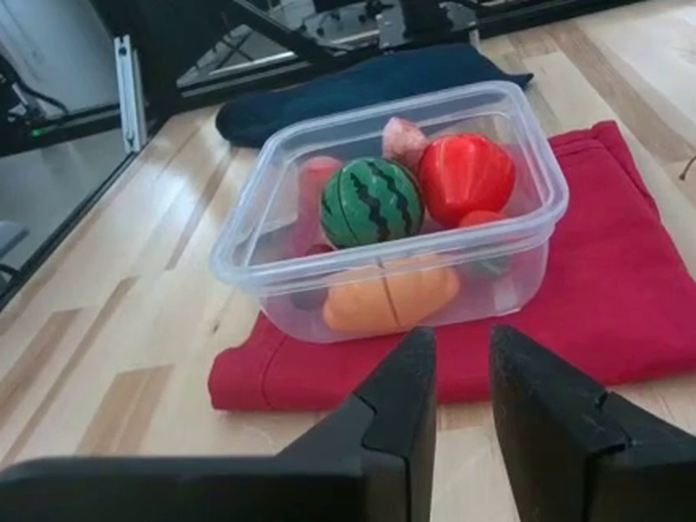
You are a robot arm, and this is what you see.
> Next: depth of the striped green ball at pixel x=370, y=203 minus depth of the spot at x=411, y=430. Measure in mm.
roughly 228 millimetres
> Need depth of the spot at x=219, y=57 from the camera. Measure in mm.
roughly 752 millimetres
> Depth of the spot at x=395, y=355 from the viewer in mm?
roughly 89 millimetres
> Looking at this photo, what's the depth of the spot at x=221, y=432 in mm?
roughly 269 millimetres
